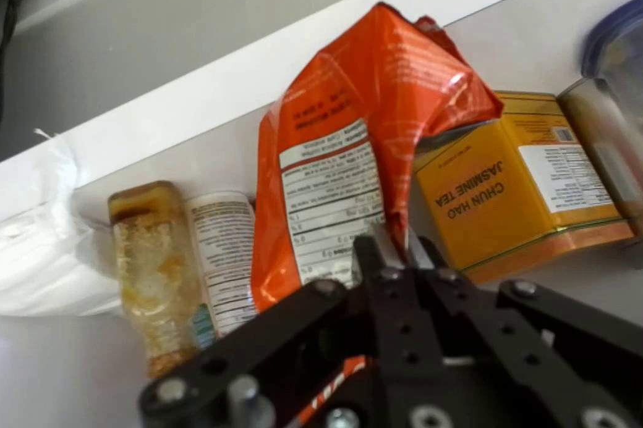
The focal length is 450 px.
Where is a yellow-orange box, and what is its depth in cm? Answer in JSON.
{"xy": [523, 209], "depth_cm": 28.1}
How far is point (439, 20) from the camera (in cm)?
22.4
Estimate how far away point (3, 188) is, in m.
0.276
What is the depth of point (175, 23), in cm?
55.4
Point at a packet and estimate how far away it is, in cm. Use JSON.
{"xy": [386, 90], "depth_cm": 15.9}
